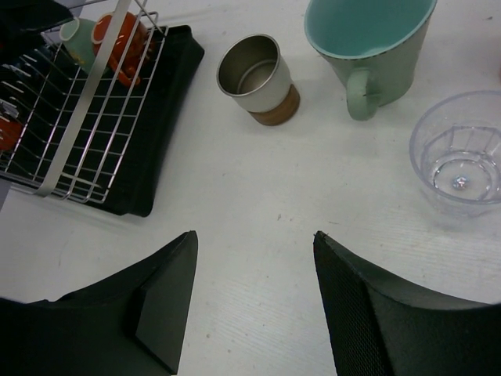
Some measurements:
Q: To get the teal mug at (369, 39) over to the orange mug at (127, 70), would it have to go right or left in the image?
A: left
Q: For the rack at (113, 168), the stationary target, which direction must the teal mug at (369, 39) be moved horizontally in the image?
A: left
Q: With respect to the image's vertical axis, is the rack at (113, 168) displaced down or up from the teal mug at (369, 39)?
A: down
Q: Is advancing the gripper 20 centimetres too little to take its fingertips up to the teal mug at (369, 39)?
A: Yep.
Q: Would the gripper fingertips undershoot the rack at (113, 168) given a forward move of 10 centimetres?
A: Yep.
